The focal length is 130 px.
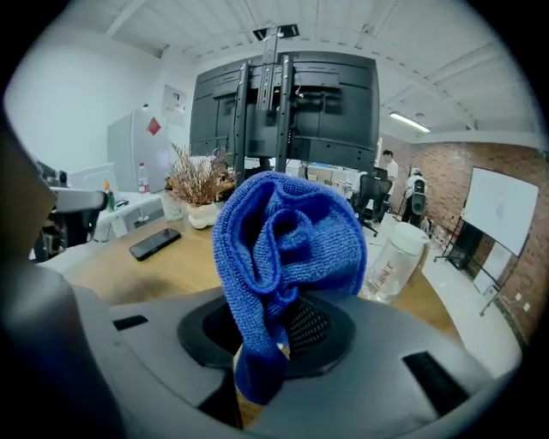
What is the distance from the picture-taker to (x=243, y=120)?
0.505 meters

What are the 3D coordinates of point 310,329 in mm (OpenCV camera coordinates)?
(23, 66, 62)

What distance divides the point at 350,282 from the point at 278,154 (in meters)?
0.539

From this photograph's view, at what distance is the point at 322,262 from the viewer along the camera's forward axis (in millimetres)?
66

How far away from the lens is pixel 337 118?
0.480 meters

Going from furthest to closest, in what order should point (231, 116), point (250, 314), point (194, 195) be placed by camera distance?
1. point (231, 116)
2. point (194, 195)
3. point (250, 314)

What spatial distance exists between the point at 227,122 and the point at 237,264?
85.4 cm

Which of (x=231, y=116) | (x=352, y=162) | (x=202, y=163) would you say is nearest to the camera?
(x=202, y=163)

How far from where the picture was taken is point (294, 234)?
0.069 meters

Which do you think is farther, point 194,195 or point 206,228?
point 206,228

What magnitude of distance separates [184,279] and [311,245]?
0.899ft

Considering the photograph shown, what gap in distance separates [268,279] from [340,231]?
47 mm

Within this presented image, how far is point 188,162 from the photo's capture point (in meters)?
0.303

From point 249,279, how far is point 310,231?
40mm

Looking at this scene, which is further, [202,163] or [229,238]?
[202,163]

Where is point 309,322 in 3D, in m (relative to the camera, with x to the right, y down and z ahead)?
(0.022, 0.062, 0.063)

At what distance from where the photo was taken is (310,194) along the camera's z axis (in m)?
0.069

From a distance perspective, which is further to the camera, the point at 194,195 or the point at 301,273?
the point at 194,195

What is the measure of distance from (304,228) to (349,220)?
2.8 cm

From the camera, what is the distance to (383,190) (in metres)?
1.626

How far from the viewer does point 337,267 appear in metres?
0.064

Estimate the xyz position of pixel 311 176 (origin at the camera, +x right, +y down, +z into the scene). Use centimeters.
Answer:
(86.4, -95.1, 272.8)

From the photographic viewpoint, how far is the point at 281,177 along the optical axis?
73mm
